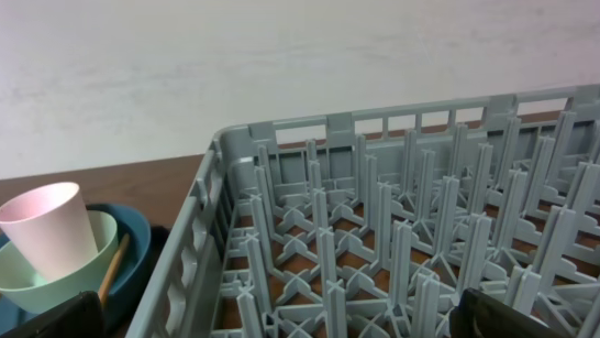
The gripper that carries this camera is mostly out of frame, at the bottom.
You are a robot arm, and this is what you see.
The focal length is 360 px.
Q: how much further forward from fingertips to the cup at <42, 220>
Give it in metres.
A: 0.20 metres.
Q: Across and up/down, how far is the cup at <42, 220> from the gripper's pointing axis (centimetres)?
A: Left 20 centimetres and down 8 centimetres.
